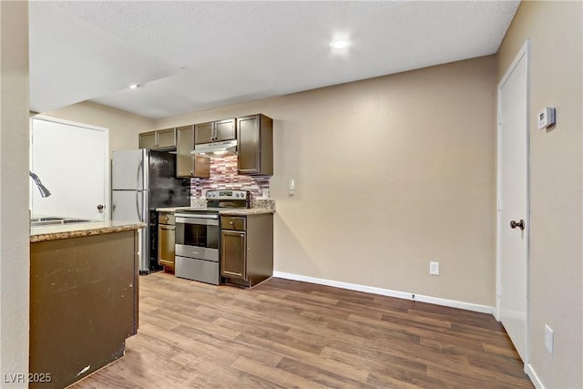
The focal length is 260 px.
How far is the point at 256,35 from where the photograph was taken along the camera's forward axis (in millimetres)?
1778

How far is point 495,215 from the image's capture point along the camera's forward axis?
7.96 feet

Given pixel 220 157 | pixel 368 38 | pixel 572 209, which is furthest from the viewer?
pixel 220 157

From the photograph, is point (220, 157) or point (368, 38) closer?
point (368, 38)

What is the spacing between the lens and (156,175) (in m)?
3.82

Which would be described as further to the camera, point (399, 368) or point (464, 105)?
point (464, 105)

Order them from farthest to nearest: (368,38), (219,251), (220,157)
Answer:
(220,157) > (219,251) > (368,38)

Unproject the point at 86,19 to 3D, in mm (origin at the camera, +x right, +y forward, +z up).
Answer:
(-1288, 1619, 1097)

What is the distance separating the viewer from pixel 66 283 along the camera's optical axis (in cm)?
145

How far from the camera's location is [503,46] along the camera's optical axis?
2201mm

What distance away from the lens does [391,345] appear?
6.33 ft

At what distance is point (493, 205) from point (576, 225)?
1.42m

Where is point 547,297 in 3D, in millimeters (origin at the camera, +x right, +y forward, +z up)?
(1402, 1417, -565)

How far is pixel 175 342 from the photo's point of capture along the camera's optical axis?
77.3 inches

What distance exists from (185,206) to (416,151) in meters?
3.54

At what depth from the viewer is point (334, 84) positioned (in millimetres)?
3146

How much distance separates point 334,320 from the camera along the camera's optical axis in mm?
2334

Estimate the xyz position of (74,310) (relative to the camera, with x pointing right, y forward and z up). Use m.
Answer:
(-1.25, 1.49, -0.67)

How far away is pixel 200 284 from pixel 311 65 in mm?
2894

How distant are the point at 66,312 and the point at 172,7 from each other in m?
1.84

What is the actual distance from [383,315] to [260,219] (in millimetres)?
1782

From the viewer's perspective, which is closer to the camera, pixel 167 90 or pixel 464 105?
pixel 464 105

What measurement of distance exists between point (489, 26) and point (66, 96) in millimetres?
4153
